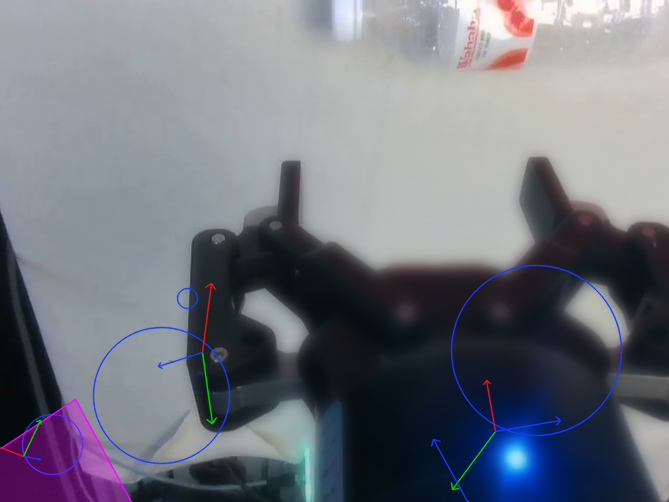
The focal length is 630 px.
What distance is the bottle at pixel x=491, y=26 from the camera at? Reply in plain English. 38 centimeters, roughly.
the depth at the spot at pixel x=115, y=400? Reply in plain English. It's about 72 centimeters away.
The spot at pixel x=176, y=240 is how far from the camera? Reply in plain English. Close to 56 centimeters.
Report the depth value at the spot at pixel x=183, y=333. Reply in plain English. Approximately 64 centimeters.
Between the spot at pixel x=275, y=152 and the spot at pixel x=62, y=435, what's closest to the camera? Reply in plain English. It's the spot at pixel x=275, y=152.
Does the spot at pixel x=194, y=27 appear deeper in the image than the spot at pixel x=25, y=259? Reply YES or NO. NO
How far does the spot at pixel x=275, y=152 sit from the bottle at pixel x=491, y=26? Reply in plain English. Straight line: 19 centimeters.
